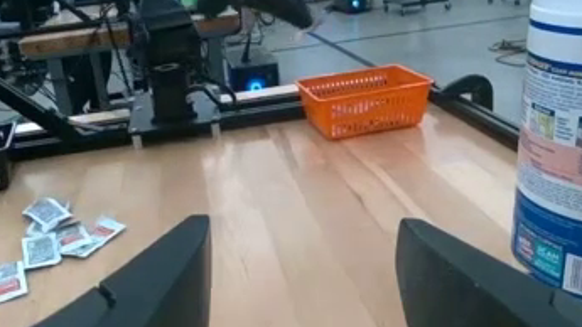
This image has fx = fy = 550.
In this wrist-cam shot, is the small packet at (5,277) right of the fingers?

No.

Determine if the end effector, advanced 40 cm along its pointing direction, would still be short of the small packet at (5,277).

No.

